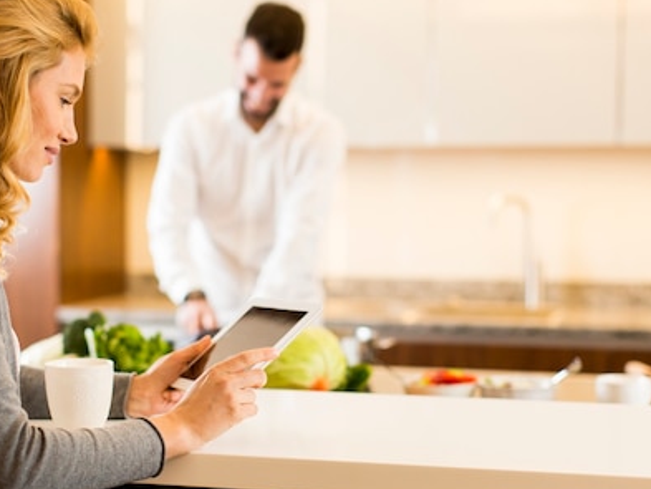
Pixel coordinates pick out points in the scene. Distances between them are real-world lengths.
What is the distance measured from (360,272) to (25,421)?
3.35 metres

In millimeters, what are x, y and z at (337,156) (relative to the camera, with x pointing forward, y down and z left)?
(3733, -274, -36)

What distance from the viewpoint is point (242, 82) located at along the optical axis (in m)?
3.47

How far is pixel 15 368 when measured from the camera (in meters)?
1.39

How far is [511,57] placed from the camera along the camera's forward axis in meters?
4.03

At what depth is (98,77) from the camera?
4.27 meters

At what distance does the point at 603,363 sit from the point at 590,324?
15 centimetres

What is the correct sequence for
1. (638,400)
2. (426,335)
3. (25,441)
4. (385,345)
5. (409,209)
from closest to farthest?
(25,441)
(638,400)
(385,345)
(426,335)
(409,209)

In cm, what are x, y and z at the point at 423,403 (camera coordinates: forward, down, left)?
(183, 24, -15)

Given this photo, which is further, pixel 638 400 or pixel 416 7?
pixel 416 7

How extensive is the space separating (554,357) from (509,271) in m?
0.77

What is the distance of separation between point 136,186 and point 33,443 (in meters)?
3.50

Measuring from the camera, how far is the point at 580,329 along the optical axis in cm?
375

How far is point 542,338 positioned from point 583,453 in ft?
7.67

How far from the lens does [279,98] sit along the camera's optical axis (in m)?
3.48

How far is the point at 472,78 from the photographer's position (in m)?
4.07

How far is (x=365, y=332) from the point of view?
2560 mm

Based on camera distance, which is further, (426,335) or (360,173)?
(360,173)

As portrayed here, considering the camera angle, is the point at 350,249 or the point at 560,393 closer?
the point at 560,393

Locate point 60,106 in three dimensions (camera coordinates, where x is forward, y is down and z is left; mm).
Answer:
(1428, -166, 319)

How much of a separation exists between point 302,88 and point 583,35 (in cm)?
96

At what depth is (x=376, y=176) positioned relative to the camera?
4563 mm

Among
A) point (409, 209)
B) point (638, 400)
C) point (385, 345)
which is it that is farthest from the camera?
point (409, 209)
